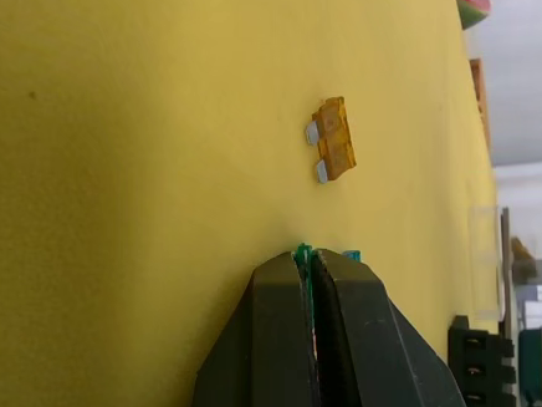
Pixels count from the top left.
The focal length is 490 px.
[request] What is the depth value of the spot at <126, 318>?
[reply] About 0.066 metres.
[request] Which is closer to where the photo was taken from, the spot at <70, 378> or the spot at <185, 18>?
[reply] The spot at <70, 378>.
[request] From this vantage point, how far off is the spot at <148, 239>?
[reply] About 0.070 metres.
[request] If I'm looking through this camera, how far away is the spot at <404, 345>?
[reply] About 0.066 metres.
